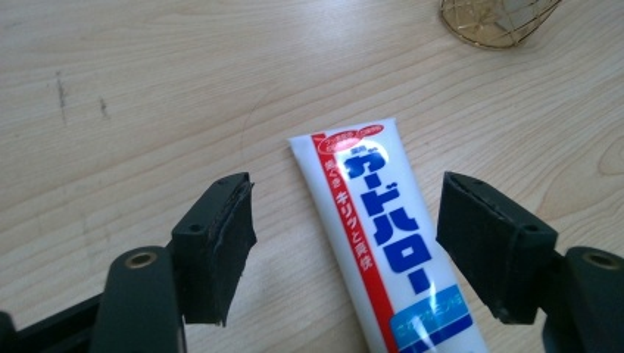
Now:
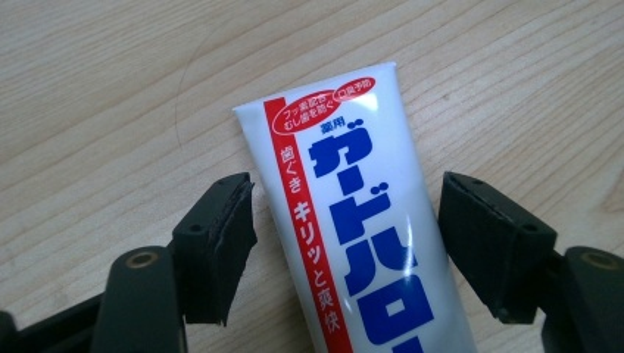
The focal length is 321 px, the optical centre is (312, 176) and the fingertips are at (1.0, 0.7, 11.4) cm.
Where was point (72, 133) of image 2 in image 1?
[163, 150]
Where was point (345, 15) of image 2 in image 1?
[359, 89]
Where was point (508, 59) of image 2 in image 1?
[466, 123]
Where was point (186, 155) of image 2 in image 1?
[248, 169]
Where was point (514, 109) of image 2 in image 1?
[472, 153]
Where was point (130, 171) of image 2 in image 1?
[205, 178]
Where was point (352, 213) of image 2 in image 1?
[375, 199]
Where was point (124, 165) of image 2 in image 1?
[201, 174]
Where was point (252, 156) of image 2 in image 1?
[300, 169]
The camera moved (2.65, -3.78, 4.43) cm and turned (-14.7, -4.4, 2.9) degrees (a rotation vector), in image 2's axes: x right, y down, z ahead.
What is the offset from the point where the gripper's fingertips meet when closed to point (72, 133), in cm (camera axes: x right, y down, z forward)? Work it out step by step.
In image 1: (163, 150)
Lens distortion: small
Without the rotation = (163, 150) rotated by (14.7, 4.4, -2.9) degrees = (182, 73)
Parallax in x = 182 - 72 = 110 px
Pixels from centre = 182 - 312 = -130 px
Depth = (focal length * move right - pixels from centre * move ahead) / parallax = (321 * 2.65 - (-130) * 4.43) / 110 = (850.65 - (-575.9)) / 110 = 1426.55 / 110 = 13.0 cm
Right of the camera = (x - centre x) * depth / focal length = (72 - 312) * 13.0 / 321 = -9.7 cm
Down from the camera = (y - centre y) * depth / focal length = (133 - 176) * 13.0 / 321 = -1.7 cm
Offset = (right, down, depth) - fingertips = (-9.7, -1.7, 13.0) - (1.0, 0.7, 11.4) = (-10.7, -2.4, 1.6) cm
Is that point where the fingertips would close? no
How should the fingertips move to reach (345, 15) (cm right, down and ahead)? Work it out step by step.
In image 1: (359, 89)
Lens distortion: small
Without the rotation = (359, 89) rotated by (14.7, 4.4, -2.9) degrees = (384, -14)
Parallax in x = 384 - 345 = 39 px
Pixels from centre = 384 - 312 = 72 px
Depth = (focal length * move right - pixels from centre * move ahead) / parallax = (321 * 2.65 - 72 * 4.43) / 39 = (850.65 - 318.96) / 39 = 531.69 / 39 = 13.6 cm
Right of the camera = (x - centre x) * depth / focal length = (345 - 312) * 13.6 / 321 = 1.4 cm
Down from the camera = (y - centre y) * depth / focal length = (15 - 176) * 13.6 / 321 = -6.8 cm
Offset = (right, down, depth) - fingertips = (1.4, -6.8, 13.6) - (1.0, 0.7, 11.4) = (0.4, -7.5, 2.2) cm
Is that point where the fingertips would close? no
